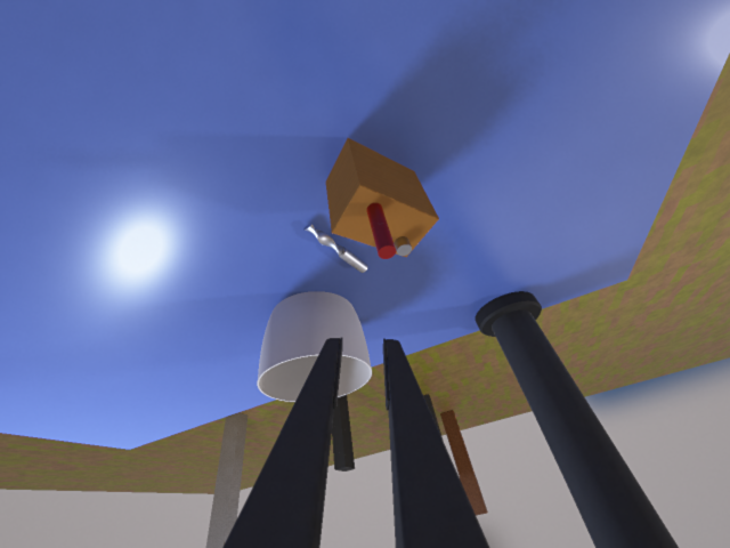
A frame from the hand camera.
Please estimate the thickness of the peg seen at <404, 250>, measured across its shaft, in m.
0.01
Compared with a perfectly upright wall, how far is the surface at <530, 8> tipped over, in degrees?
90
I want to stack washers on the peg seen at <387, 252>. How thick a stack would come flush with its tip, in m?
0.04
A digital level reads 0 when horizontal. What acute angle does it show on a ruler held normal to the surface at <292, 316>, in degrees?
7
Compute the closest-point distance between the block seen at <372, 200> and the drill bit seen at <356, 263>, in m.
0.04
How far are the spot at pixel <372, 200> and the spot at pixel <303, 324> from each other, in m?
0.17
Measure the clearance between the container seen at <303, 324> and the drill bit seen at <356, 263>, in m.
0.05
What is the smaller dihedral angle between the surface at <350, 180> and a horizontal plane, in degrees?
90
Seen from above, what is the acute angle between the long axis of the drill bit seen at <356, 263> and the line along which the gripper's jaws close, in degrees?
50
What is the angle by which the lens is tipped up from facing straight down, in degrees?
49
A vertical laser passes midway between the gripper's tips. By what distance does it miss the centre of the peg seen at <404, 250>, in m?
0.04
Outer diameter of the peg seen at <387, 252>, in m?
0.01
